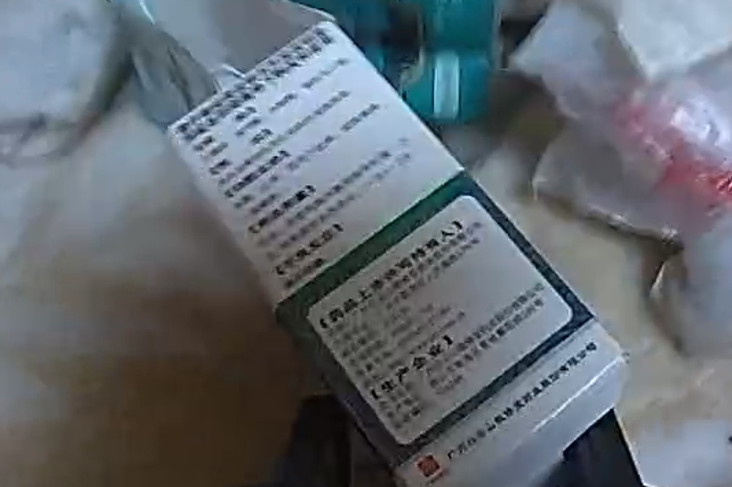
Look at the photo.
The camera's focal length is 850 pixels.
Side to side, the width of the white-and-green medicine box seen at 397,257 is about 1.3 inches.
